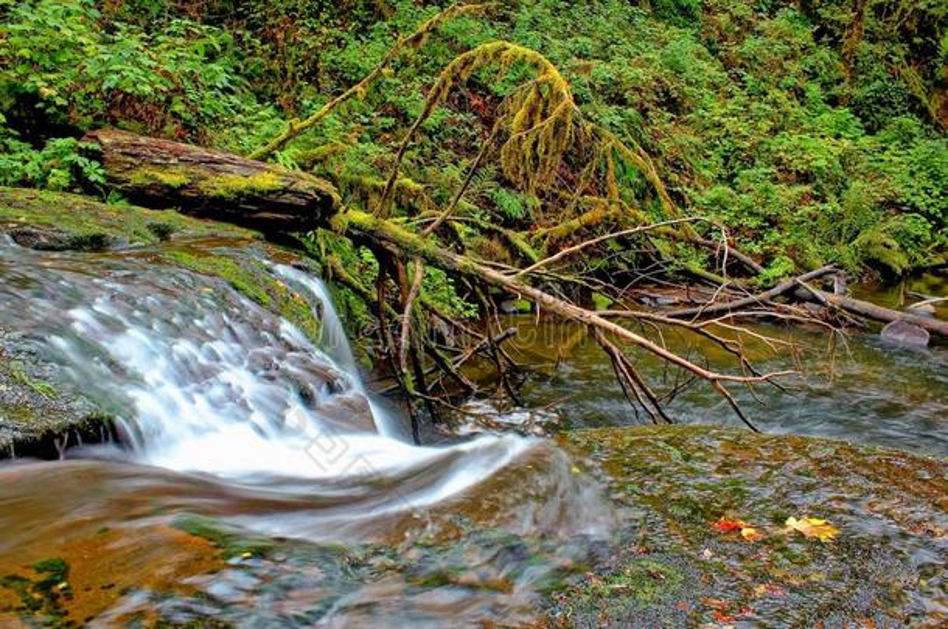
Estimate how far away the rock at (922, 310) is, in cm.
1004.3
